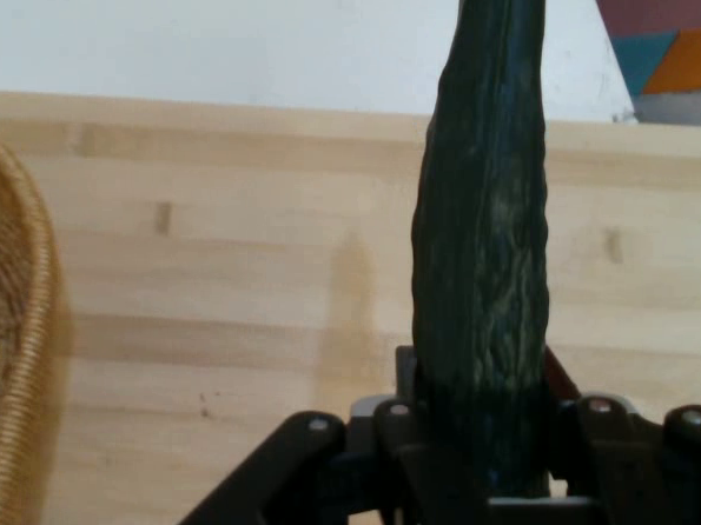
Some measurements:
the cucumber at (483, 253) depth (from camera) (millimeters): 149
